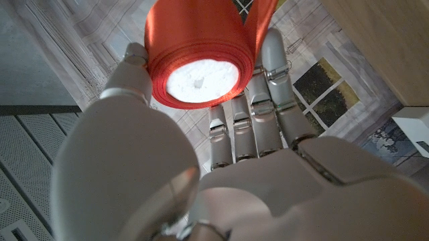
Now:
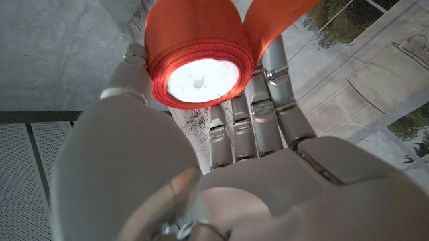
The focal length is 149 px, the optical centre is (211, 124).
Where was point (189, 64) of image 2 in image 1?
moved
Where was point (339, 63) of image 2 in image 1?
hidden
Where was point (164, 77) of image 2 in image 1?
moved
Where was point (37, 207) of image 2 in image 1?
out of view
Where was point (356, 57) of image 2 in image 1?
hidden
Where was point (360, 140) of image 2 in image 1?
hidden
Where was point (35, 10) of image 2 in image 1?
out of view
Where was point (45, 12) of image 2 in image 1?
out of view
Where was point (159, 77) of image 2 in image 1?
moved
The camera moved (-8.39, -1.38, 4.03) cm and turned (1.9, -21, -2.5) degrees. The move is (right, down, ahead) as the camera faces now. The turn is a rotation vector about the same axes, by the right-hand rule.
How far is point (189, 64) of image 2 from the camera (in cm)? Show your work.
Same point in image 1: it moved, so can't triangulate
Depth ~ 9.0 cm
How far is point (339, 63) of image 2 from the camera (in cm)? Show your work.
Same point in image 1: hidden, so can't triangulate
Depth ~ 38.5 cm
